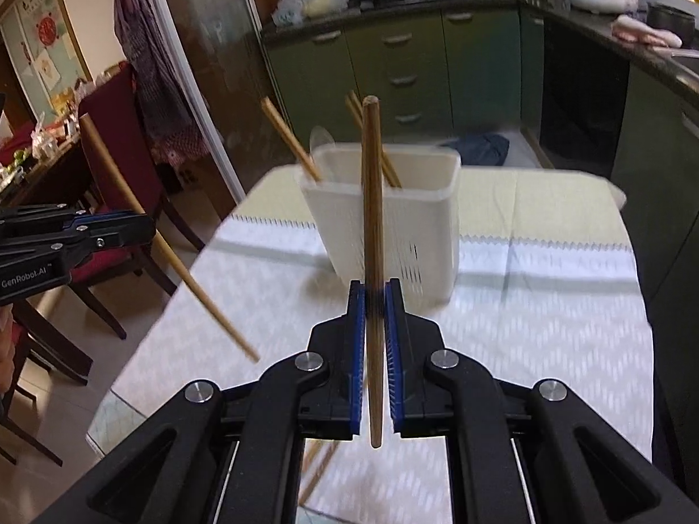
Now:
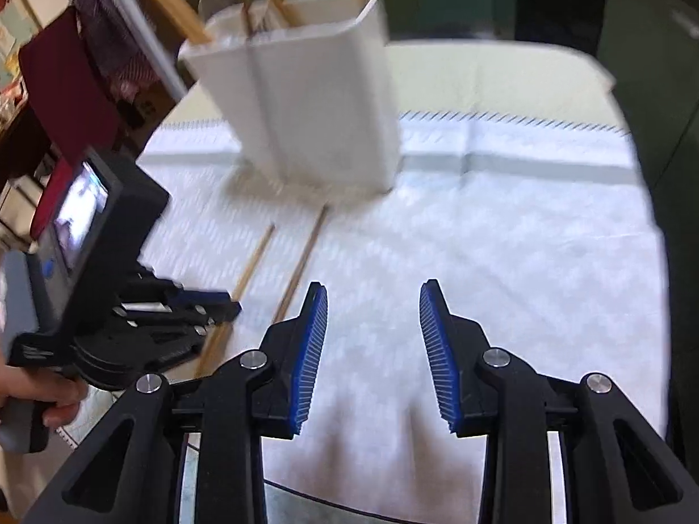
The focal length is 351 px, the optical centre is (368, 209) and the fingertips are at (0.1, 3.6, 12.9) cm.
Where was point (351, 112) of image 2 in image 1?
[431, 249]
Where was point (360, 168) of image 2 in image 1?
[429, 286]
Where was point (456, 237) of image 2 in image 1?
[498, 339]
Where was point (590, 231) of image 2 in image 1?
[599, 332]
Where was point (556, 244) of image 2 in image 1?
[572, 343]
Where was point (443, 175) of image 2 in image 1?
[489, 290]
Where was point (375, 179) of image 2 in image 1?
[438, 293]
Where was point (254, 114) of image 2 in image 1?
[346, 238]
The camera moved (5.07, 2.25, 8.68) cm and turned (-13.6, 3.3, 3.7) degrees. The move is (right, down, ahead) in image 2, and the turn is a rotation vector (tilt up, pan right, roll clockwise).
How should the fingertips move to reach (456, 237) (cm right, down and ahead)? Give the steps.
Match in image 1: (498, 339)
Lens distortion: too large to triangulate
Estimated depth ≈ 26.6 cm
Right of the camera = (x - centre x) * depth / focal length = (456 - 368) * 26.6 / 351 = 6.7 cm
Down from the camera = (y - centre y) * depth / focal length = (237 - 209) * 26.6 / 351 = 2.1 cm
From the fingertips = (right, down, depth) - fingertips = (6.7, 2.1, 26.6) - (0.1, 3.6, 12.9) = (6.6, -1.5, 13.7) cm
If I closed now, would that point be between the fingertips? no
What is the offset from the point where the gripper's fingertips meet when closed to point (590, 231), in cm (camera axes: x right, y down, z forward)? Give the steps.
Match in image 1: (599, 332)
Lens distortion: too large to triangulate
Estimated depth ≈ 24.1 cm
Right of the camera ≈ 17.9 cm
Down from the camera ≈ 1.8 cm
From the fingertips = (right, down, depth) - fingertips = (17.9, 1.8, 24.1) - (0.1, 3.6, 12.9) = (17.8, -1.8, 11.2) cm
If I closed now, would that point be between the fingertips? no
